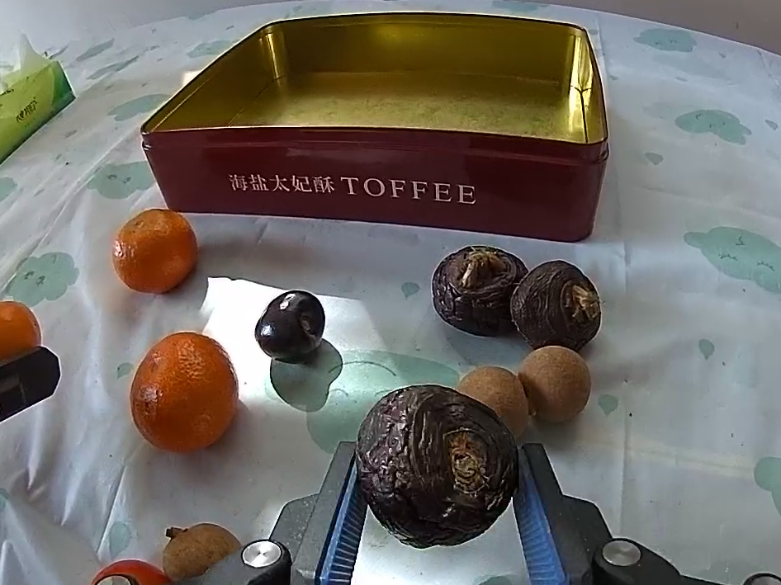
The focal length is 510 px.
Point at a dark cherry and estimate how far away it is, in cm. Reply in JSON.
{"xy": [289, 324], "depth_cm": 17.5}
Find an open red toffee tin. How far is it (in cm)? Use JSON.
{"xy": [376, 180], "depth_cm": 21.4}
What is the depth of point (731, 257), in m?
0.217
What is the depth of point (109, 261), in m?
0.230
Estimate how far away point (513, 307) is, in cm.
17.5
